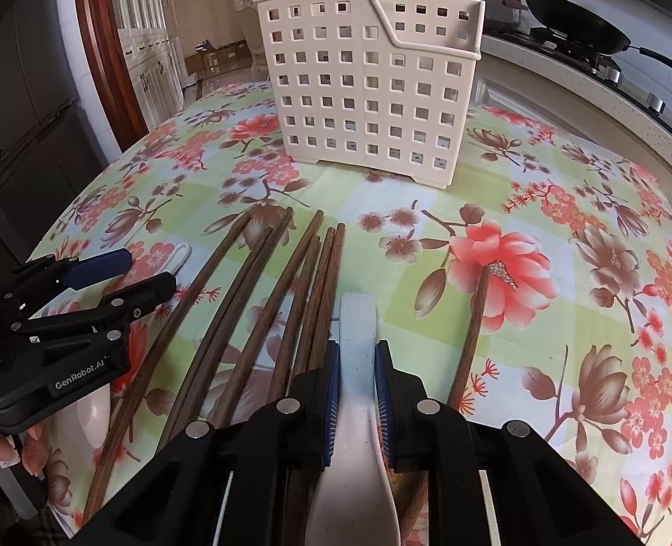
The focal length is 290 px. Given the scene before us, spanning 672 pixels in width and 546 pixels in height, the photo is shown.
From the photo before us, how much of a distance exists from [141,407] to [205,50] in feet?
19.36

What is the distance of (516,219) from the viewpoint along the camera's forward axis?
0.18 metres

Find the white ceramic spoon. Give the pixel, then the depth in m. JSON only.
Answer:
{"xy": [354, 445], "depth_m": 0.099}

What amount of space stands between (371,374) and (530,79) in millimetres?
595

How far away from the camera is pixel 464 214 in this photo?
0.19 metres

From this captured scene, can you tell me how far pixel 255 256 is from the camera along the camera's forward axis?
0.577 feet

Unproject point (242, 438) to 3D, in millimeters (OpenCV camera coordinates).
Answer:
(-25, 42, 64)

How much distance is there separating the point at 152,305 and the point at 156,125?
1.98 metres

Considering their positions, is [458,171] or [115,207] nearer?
[458,171]

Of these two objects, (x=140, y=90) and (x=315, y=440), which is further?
(x=140, y=90)

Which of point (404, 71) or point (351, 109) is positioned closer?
point (404, 71)

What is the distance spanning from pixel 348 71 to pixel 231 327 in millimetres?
173

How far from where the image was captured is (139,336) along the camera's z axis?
152 millimetres

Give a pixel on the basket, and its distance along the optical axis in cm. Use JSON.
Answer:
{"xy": [371, 89], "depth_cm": 16.4}

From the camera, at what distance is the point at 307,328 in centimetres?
14.3

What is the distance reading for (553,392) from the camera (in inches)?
4.34

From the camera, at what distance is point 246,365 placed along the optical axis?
5.34 inches

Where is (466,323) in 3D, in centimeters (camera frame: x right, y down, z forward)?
(6.8, 2.7, 14.1)

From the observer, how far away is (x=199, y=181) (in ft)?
0.80
